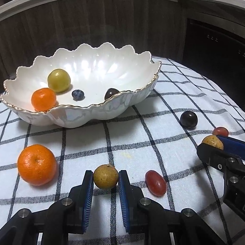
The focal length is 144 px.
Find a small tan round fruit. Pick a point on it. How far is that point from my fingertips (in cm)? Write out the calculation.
Where the fingertips would meet: pixel (105, 175), depth ~ 13.1 cm
Small tan round fruit: pixel (105, 176), depth ~ 10.7 cm
Forward = object depth - fingertip depth = 10.7 - 13.1 = -2.4 cm
Right of the fingertips ~ 0.1 cm
Down from the fingertips ~ -0.5 cm
Straight-line distance = sqrt(forward**2 + right**2 + down**2) = sqrt((-2.4)**2 + 0.1**2 + (-0.5)**2) = 2.5 cm
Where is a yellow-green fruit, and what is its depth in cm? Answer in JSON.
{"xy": [58, 81], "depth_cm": 24.6}
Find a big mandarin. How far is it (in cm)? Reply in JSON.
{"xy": [36, 165], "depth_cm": 13.5}
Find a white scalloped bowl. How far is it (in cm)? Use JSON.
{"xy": [112, 112], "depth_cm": 16.9}
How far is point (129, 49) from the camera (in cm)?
27.8
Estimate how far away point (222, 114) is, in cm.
19.6
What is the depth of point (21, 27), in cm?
43.2
